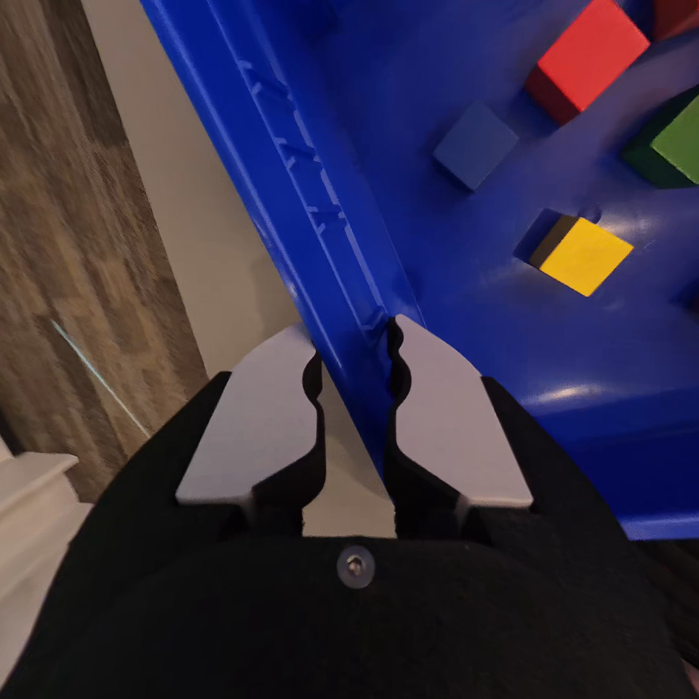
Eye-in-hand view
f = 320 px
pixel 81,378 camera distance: 1510 millimetres.
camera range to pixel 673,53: 120 millimetres.
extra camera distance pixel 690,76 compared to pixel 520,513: 60 millimetres.
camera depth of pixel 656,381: 168 millimetres.
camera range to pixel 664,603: 199 millimetres.
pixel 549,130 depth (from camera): 140 millimetres.
